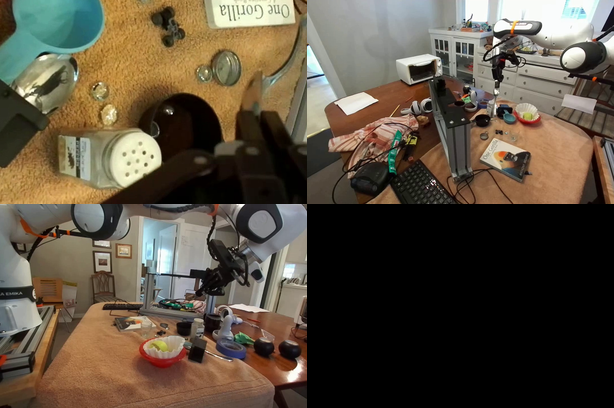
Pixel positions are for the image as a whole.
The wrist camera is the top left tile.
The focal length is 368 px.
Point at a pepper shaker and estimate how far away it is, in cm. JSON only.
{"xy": [135, 158], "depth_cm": 25.2}
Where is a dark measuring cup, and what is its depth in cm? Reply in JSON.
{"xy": [191, 121], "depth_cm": 41.0}
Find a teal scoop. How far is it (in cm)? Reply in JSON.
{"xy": [59, 10], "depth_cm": 32.1}
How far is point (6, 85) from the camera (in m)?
0.247
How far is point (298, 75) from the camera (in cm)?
55.5
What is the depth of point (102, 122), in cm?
34.7
